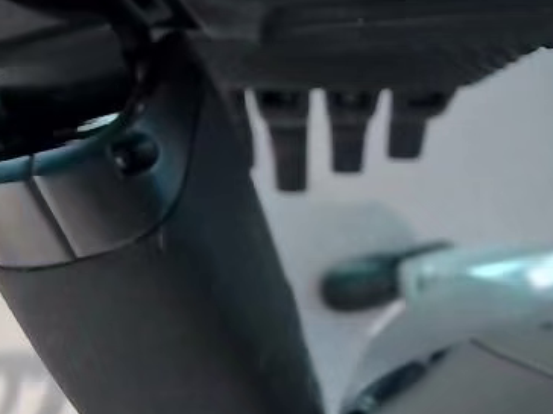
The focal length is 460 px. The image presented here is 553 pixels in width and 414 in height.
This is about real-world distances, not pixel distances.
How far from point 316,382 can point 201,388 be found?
0.092ft

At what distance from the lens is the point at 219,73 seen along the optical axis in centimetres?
6.8

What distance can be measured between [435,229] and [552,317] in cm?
51.4

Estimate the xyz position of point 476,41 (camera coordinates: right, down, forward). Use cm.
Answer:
(2.6, -2.2, 6.0)

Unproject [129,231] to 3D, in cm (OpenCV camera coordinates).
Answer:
(-1.7, 0.3, 5.4)

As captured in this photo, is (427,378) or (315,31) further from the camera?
(427,378)

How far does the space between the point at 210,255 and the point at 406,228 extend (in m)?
0.557

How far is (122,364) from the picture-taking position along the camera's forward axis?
0.065 metres

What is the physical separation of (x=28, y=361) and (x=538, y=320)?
633 millimetres

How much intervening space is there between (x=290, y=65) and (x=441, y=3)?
25 mm

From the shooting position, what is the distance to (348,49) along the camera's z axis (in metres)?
0.064

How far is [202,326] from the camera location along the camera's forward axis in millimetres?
62

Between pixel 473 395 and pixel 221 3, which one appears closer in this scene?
pixel 221 3

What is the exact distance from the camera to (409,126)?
0.162 meters

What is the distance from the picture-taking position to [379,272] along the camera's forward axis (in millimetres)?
579

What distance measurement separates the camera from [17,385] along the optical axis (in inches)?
22.82

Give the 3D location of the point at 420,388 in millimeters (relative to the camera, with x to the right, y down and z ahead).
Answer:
(30, 38, 93)

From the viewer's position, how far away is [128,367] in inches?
2.59

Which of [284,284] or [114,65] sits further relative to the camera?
[284,284]

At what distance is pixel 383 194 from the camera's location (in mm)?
594

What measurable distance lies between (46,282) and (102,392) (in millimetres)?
22
